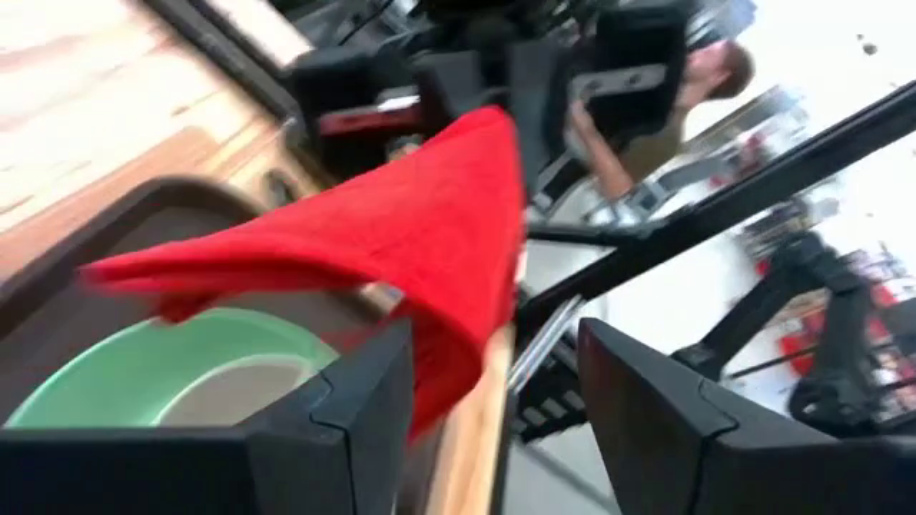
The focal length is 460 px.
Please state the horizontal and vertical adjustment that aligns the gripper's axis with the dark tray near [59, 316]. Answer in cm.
Left 29.0 cm; down 8.9 cm.

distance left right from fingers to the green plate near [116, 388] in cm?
Left 24.2 cm.

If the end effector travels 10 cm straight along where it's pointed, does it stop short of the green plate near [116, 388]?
Yep.

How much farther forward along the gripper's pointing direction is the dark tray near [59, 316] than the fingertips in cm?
~18.8 cm.

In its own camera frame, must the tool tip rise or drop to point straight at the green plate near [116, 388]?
Down.

